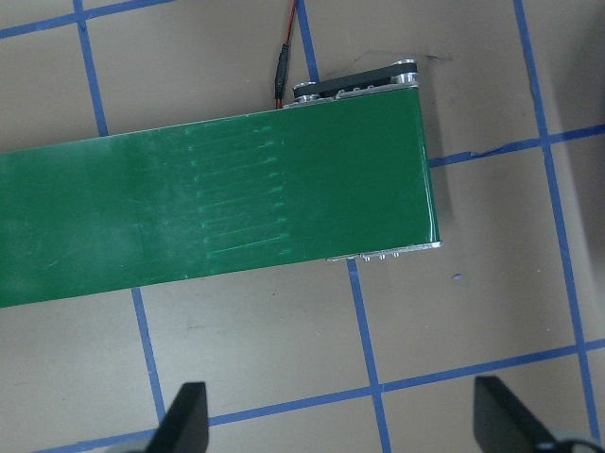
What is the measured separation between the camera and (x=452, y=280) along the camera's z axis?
19.27 inches

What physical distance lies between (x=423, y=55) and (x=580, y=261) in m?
0.290

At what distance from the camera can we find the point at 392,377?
19.43 inches

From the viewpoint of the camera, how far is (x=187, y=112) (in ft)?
1.587

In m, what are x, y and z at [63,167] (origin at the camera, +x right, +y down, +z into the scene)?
(-0.235, -0.054, 0.419)

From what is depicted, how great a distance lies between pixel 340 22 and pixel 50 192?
1.141ft

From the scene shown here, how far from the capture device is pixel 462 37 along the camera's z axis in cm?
48.0

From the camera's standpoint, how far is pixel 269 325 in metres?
0.492

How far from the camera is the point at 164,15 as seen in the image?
48.1 cm

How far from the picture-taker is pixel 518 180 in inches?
19.11

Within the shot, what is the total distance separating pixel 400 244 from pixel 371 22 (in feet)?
0.823

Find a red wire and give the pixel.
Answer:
(292, 15)

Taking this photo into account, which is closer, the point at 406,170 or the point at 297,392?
the point at 406,170

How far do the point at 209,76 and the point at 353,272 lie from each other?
0.269 meters

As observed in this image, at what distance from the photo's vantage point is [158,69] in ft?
1.582

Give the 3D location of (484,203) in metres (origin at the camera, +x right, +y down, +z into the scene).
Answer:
(0.196, -0.023, 0.486)

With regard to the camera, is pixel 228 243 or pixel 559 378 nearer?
pixel 228 243

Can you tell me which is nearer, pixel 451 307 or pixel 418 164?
pixel 418 164
